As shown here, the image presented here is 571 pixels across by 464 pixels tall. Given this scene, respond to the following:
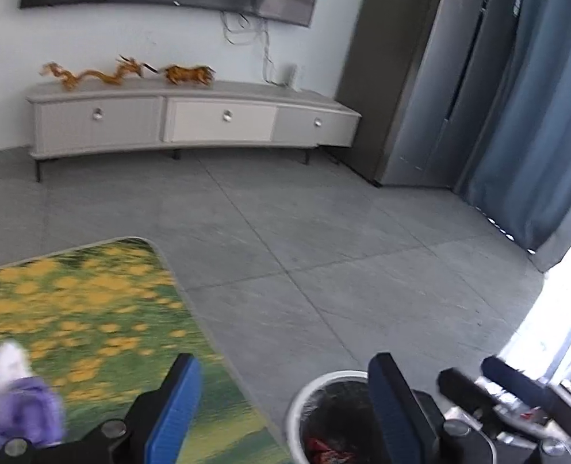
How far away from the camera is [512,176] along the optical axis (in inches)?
79.56

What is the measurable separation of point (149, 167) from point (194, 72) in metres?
0.531

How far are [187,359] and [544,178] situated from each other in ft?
7.990

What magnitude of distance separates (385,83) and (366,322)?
1.473m

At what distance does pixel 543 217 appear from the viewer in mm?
1834

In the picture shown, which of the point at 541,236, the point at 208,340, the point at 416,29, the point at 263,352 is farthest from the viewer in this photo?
the point at 541,236

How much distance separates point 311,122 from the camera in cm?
195.8

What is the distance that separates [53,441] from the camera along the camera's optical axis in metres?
0.167

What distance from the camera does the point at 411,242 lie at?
1616 mm

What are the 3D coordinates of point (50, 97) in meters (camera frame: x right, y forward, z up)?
(-0.981, 1.171, 0.595)

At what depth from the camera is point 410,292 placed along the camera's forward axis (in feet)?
4.188

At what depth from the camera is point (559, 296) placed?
62.57 inches

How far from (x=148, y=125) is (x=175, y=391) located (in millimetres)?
1627

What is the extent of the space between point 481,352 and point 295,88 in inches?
68.91

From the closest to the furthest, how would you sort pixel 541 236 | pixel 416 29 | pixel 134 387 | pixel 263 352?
pixel 134 387, pixel 263 352, pixel 416 29, pixel 541 236

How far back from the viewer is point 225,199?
1.543 metres

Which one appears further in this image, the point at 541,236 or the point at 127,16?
the point at 541,236

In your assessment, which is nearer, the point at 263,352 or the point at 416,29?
the point at 263,352

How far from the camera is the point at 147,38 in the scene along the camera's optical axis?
148.8cm

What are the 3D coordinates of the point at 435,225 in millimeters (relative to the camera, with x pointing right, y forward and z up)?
(848, 1877, 49)

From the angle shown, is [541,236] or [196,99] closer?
[196,99]

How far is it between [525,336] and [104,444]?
5.285 ft

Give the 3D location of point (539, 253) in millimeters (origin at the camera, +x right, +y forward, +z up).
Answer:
(1640, 1851, -95)
